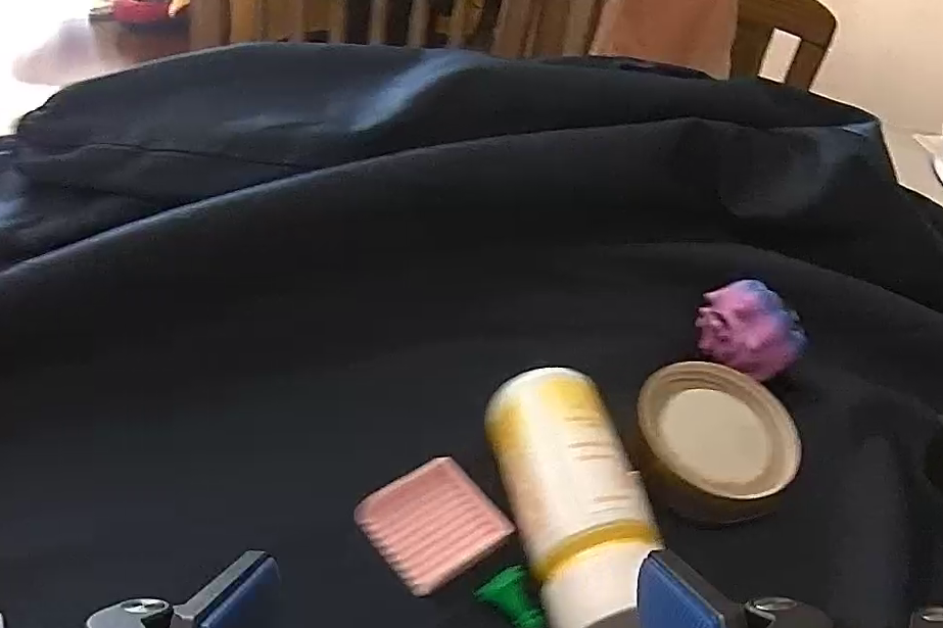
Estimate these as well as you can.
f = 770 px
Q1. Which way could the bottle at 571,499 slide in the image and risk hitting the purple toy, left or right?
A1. right

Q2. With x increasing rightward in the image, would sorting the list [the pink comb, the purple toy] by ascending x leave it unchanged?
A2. yes

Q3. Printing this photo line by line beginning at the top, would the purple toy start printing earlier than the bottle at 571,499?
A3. yes

